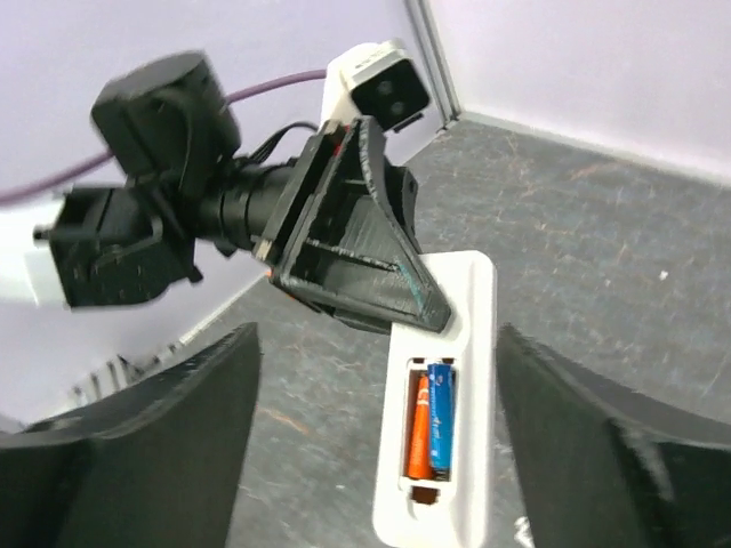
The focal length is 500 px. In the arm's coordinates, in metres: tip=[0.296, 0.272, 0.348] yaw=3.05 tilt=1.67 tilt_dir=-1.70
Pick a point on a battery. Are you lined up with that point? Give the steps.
Battery: at (438, 370)
Spot straight below the gripper: (452, 444)
Offset right in the image ≈ 0.001 m
Offset up in the image ≈ 0.027 m
Image right, in the arm's axes = (cos(yaw), sin(yaw)) = (cos(3.05), sin(3.05)) = (-0.996, 0.091)
Image up, in the arm's axes = (-sin(yaw), cos(yaw)) = (-0.091, -0.996)
Move = offset right · image right + offset up · image up = 0.001 · (-0.996, 0.091) + 0.027 · (-0.091, -0.996) = (-0.003, -0.027) m
New position = tip + move = (0.296, 0.272) + (-0.003, -0.027) = (0.293, 0.245) m
Distance to move = √((-0.003)² + (-0.027)²) = 0.027 m
Lined up (within 0.02 m)? 0.027 ≥ 0.02, so no
